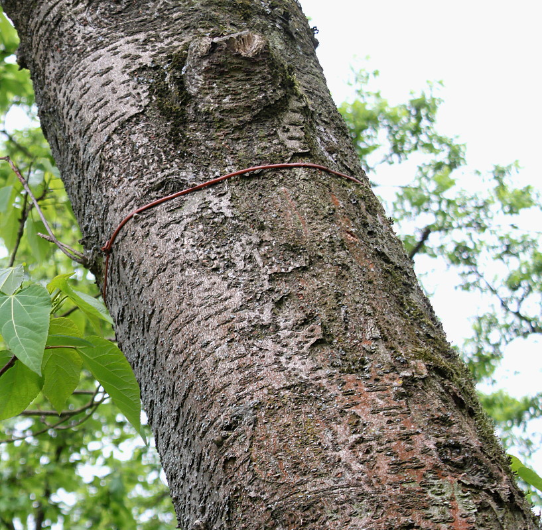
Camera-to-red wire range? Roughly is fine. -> 31 inches
